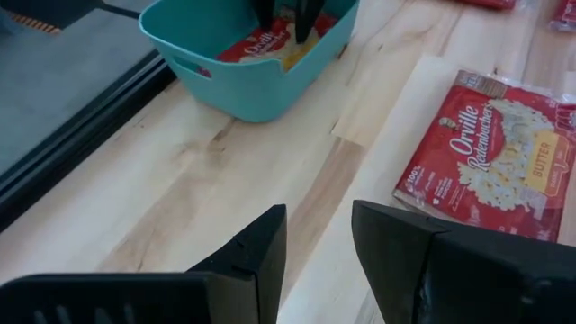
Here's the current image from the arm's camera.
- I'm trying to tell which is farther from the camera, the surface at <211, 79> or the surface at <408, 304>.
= surface at <211, 79>
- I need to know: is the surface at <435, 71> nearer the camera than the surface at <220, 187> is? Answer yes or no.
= no
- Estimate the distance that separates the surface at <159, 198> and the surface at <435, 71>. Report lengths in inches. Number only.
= 12.2
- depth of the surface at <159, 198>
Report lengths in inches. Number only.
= 9.6
